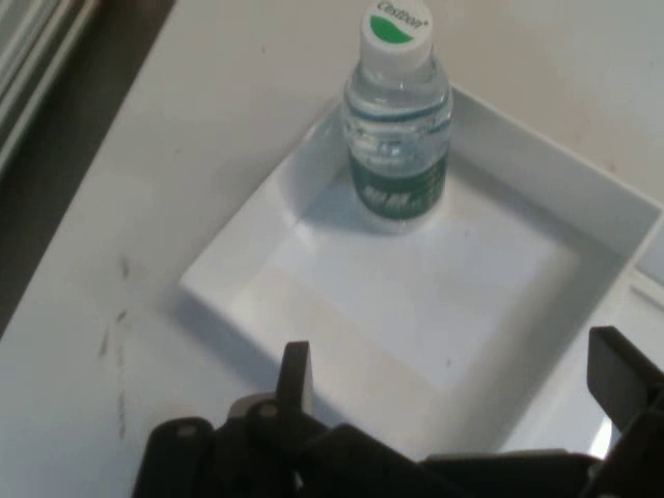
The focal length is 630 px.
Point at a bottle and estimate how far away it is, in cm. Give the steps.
Position in the image: (397, 92)
Edges: (342, 115), (450, 115)
Size in pixels = 450 - 342 = 108 px
True size ≈ 5.7 cm
Depth = focal length * true size / size in pixels = 630 * 5.7 / 108 = 33.2 cm
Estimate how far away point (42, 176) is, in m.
0.66
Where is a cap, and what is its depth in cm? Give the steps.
Position in the image: (397, 26)
Edges: (361, 37), (432, 37)
Size in pixels = 432 - 361 = 71 px
True size ≈ 3.2 cm
Depth = focal length * true size / size in pixels = 630 * 3.2 / 71 = 28.4 cm
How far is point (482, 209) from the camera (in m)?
0.44
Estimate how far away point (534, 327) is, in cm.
40.4
